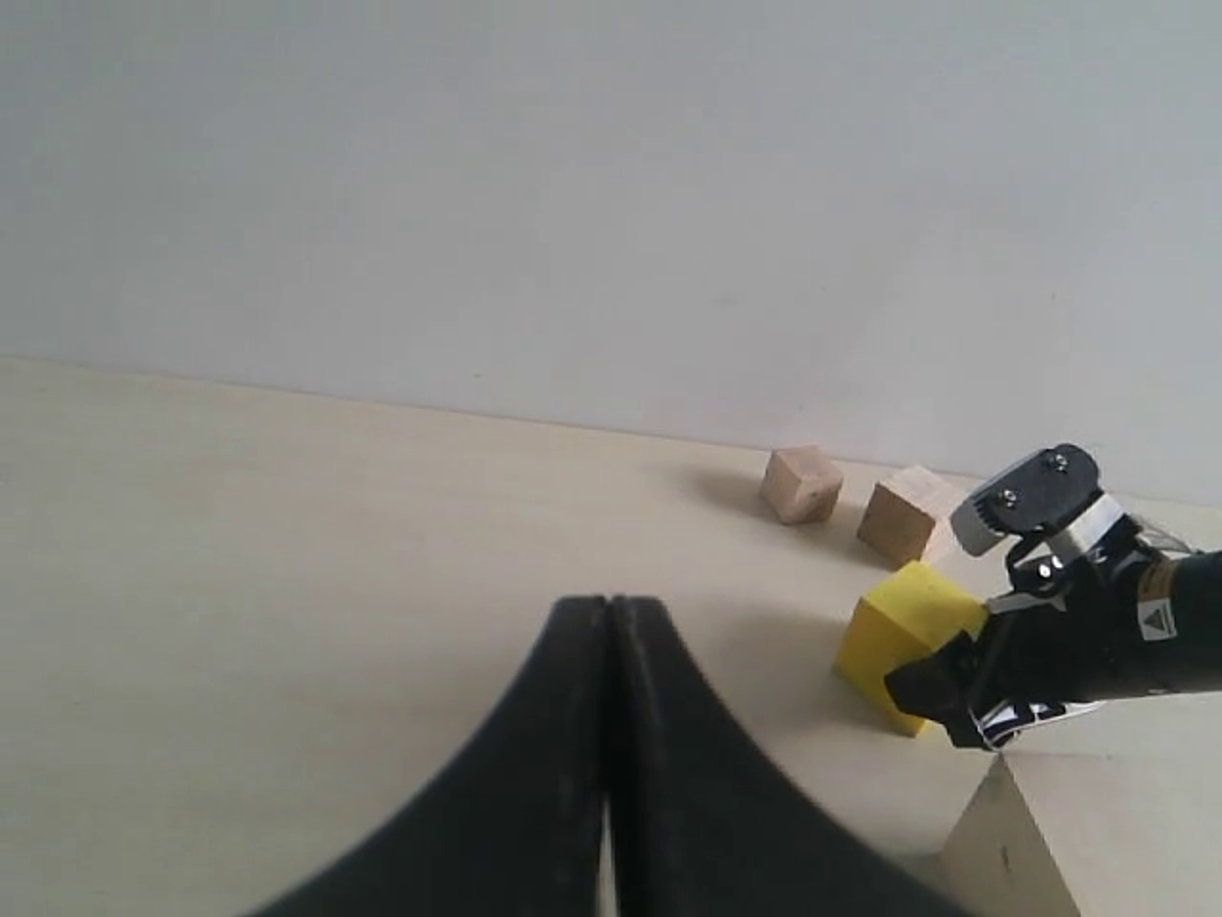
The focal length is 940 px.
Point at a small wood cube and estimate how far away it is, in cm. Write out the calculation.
Pixel: (804, 478)
Edge pixels: (762, 484), (841, 484)
Size in pixels = 841 - 762 = 79 px
True size: about 5.6 cm
Depth = focal length * true size / size in pixels = 940 * 5.6 / 79 = 66.6 cm
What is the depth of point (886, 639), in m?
0.526
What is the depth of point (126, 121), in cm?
60.1
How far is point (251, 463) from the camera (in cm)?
63.5
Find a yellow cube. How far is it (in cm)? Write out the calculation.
Pixel: (905, 619)
Edge pixels: (870, 700), (942, 577)
Size in pixels = sqrt((942 - 870)^2 + (700 - 577)^2) = 143 px
True size: about 8.3 cm
Depth = focal length * true size / size in pixels = 940 * 8.3 / 143 = 54.6 cm
